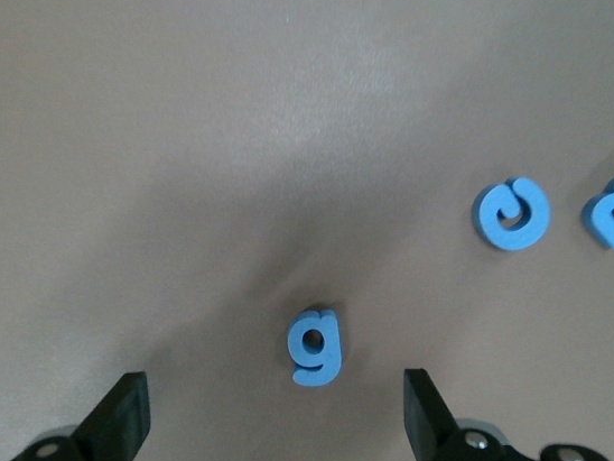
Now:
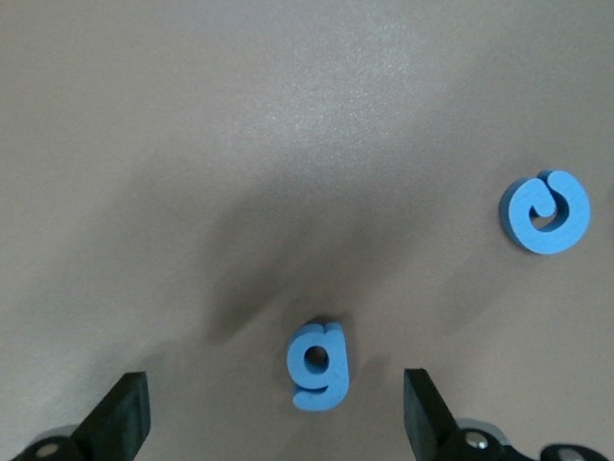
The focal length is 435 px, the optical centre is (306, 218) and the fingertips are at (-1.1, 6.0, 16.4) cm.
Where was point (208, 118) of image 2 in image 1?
[220, 131]
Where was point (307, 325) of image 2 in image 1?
[305, 312]
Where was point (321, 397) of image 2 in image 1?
[316, 374]
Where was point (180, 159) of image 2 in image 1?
[195, 167]
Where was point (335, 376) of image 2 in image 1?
[329, 356]
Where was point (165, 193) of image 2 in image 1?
[181, 196]
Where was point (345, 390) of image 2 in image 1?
[338, 369]
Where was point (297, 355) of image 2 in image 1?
[296, 337]
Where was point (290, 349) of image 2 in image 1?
[290, 332]
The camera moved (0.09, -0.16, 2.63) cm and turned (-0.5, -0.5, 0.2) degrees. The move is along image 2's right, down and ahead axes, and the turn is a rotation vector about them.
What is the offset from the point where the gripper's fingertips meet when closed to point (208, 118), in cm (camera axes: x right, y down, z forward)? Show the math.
Match in image 1: (220, 131)
Lens distortion: small
Without the rotation = (220, 131) rotated by (0.5, 0.5, -0.2) degrees = (223, 127)
Shift in x = 223 - 208 = 15 px
Pixels from centre = 223 - 306 = -83 px
Depth = (focal length * move right - pixels from centre * move ahead) / shift = (435 * 0.09 - (-83) * 2.63) / 15 = (39.15 - (-218.29)) / 15 = 257.44 / 15 = 17.2 cm
Right of the camera = (x - centre x) * depth / focal length = (208 - 306) * 17.2 / 435 = -3.9 cm
Down from the camera = (y - centre y) * depth / focal length = (118 - 218) * 17.2 / 435 = -4.0 cm
Offset = (right, down, depth) - fingertips = (-3.9, -4.0, 17.2) - (-1.1, 6.0, 16.4) = (-2.8, -10.0, 0.8) cm
Between the fingers? no
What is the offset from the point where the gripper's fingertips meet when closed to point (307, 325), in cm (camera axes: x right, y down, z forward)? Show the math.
Match in image 1: (305, 312)
Lens distortion: small
Without the rotation = (305, 312) rotated by (0.5, 0.5, -0.2) degrees = (309, 308)
Shift in y = 308 - 325 = -17 px
Pixels from centre = 308 - 218 = 90 px
Depth = (focal length * move down - pixels from centre * move ahead) / shift = (435 * (-0.16) - 90 * 2.63) / (-17) = (-69.6 - 236.7) / (-17) = -306.3 / (-17) = 18.0 cm
Right of the camera = (x - centre x) * depth / focal length = (307 - 306) * 18.0 / 435 = 0.0 cm
Down from the camera = (y - centre y) * depth / focal length = (325 - 218) * 18.0 / 435 = 4.4 cm
Offset = (right, down, depth) - fingertips = (0.0, 4.4, 18.0) - (-1.1, 6.0, 16.4) = (1.1, -1.6, 1.6) cm
Between the fingers? no
